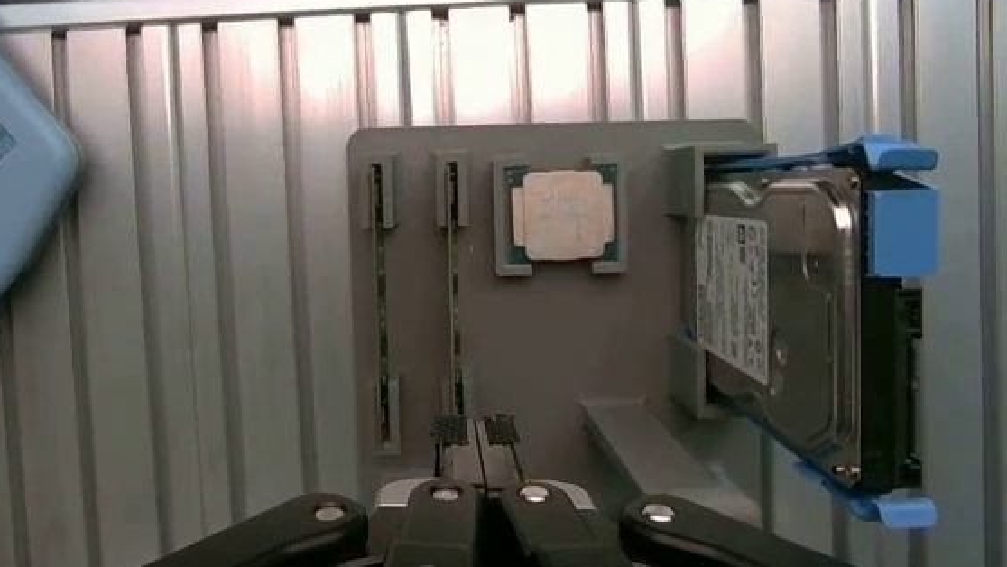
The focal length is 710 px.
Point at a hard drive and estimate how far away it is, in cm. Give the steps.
Position in the image: (809, 338)
Edges: (807, 168), (807, 463)
Apparent size = 463 - 168 = 295 px
True size ≈ 10.1 cm
Depth = focal length · true size / apparent size = 710 · 10.1 / 295 = 24.3 cm
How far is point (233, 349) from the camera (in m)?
0.37
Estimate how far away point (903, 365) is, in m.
0.21
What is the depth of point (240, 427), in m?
0.37
